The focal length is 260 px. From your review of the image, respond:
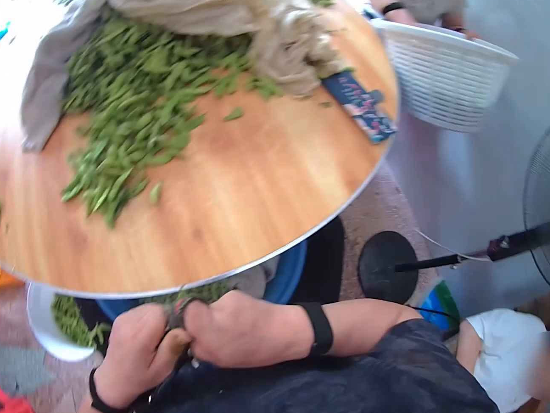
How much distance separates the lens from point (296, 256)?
47.0cm

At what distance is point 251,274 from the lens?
1.599ft

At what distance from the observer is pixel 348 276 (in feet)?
3.723

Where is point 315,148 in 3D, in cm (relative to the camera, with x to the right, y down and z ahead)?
(6.3, -8.8, 38.8)

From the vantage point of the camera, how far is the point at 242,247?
315 mm

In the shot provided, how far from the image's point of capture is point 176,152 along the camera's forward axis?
33.2 centimetres

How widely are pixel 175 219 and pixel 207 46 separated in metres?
0.297

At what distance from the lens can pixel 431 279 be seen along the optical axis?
1.228 meters

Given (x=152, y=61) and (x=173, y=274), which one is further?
(x=152, y=61)

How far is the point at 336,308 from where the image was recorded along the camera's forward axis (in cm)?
27.6

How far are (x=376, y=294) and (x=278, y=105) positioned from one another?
1097 mm

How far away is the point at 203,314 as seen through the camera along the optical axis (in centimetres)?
20.9

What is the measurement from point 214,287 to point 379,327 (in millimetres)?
327

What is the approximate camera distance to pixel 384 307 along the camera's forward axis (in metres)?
0.303

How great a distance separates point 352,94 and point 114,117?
39.6 cm

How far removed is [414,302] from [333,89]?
3.872 ft

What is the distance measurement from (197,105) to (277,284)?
0.336 metres

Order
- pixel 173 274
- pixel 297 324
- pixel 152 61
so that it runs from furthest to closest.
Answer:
pixel 152 61 > pixel 173 274 > pixel 297 324

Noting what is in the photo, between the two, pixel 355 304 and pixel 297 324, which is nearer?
pixel 297 324

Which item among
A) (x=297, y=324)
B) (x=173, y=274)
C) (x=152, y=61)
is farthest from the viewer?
(x=152, y=61)

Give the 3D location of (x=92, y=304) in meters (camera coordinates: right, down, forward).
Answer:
(-0.371, 0.197, 0.407)

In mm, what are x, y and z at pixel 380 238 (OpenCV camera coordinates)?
(529, 154, 1216)
